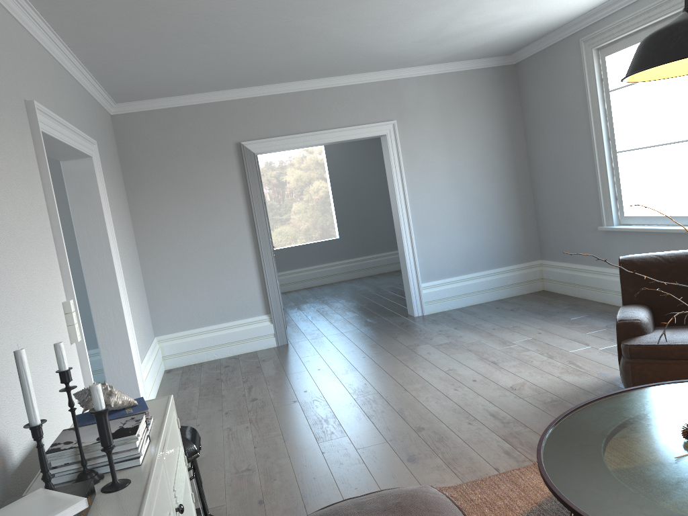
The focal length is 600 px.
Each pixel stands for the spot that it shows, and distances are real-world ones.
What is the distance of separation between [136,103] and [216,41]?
1.93 metres

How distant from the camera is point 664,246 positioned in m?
5.07

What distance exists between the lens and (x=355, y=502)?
6.63 feet

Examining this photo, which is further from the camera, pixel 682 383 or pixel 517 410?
pixel 517 410

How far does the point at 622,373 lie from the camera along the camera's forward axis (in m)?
3.25

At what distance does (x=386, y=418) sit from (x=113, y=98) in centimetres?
397

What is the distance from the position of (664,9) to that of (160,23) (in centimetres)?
375

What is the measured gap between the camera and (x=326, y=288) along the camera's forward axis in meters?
10.1

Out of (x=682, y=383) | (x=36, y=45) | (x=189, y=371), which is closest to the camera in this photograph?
(x=682, y=383)

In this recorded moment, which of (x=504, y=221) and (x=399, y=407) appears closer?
(x=399, y=407)

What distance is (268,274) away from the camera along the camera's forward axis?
6.37m

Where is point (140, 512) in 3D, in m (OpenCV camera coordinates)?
(-0.51, 0.65, 1.50)

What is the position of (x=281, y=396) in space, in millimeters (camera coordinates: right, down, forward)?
(-493, 1120, 4679)

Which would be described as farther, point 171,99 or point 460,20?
point 171,99

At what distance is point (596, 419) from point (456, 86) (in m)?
5.16

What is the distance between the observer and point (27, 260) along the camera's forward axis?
261 cm

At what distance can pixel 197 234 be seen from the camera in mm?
6213

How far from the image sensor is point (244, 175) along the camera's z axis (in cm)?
628

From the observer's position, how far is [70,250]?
5962mm

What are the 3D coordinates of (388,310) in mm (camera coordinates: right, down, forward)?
(551, 698, 7341)

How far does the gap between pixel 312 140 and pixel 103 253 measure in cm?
266

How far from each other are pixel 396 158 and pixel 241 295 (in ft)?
7.39

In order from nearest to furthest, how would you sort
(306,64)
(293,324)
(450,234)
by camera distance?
1. (306,64)
2. (450,234)
3. (293,324)
